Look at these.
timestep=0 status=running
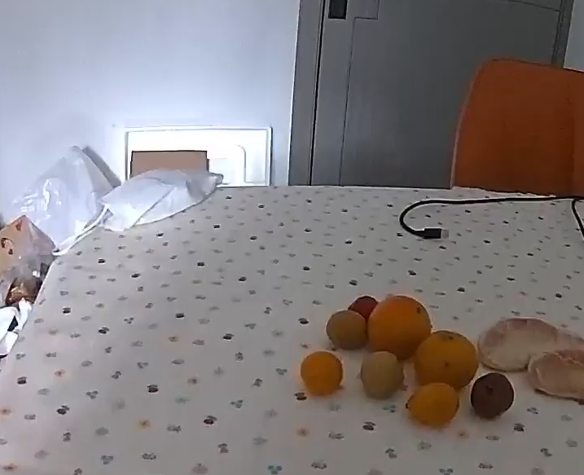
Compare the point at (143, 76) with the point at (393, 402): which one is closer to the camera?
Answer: point at (393, 402)
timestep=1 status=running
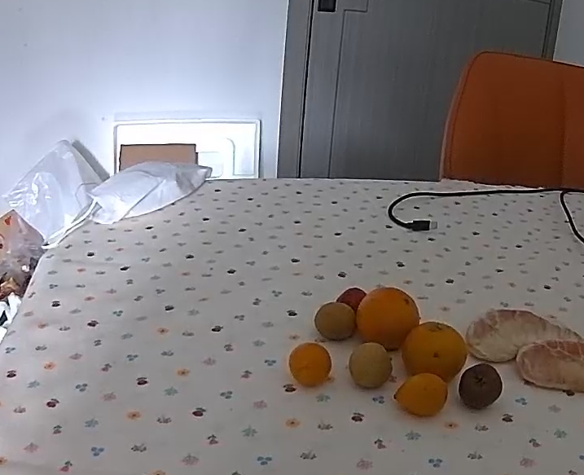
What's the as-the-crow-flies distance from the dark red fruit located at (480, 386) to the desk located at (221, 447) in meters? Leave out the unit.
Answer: 0.15
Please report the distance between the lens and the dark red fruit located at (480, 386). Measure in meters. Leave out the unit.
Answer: 0.33
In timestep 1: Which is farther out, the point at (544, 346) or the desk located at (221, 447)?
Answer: point at (544, 346)
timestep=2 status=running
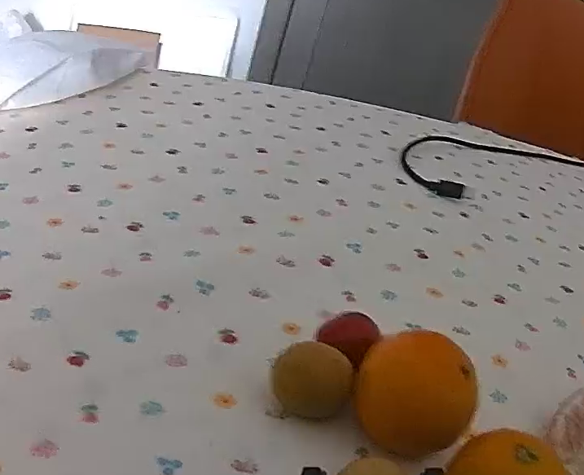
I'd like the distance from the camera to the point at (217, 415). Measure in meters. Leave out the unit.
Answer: 0.19
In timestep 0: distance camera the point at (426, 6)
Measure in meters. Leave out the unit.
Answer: 1.80
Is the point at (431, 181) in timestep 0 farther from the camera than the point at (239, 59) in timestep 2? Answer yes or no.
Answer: yes
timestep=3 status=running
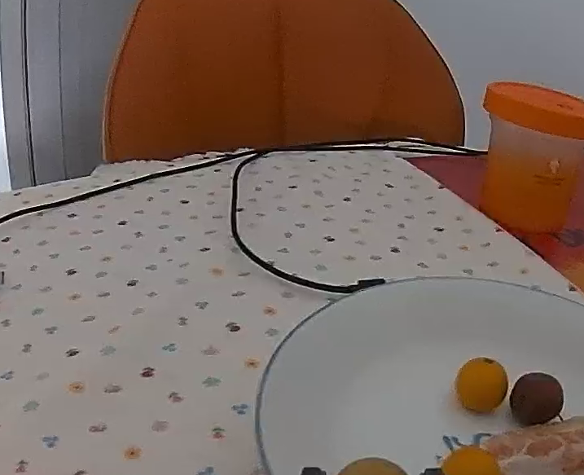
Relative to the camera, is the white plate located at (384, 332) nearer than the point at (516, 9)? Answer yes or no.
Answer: yes
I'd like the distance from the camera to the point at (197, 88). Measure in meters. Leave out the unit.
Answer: 0.72
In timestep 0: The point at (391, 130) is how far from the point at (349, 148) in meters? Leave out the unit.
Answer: 0.15
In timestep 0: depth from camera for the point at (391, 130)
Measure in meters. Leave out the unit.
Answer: 1.95
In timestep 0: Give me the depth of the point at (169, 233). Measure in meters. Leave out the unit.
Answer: 0.58
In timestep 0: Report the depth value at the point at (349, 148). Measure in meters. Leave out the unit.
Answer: 1.96
